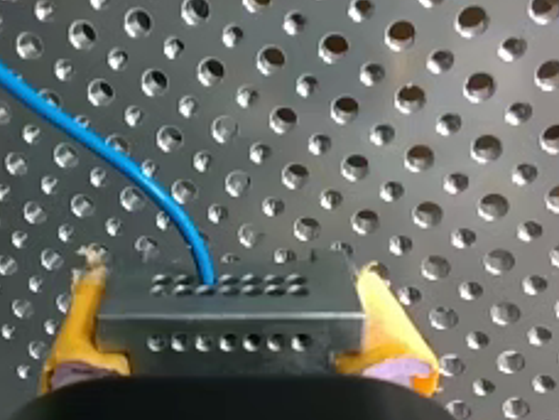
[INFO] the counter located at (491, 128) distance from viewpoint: 23.4 cm
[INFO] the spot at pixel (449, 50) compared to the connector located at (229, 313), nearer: the connector located at (229, 313)
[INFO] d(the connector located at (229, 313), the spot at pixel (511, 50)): 15.1 cm
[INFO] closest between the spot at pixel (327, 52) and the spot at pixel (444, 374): the spot at pixel (327, 52)
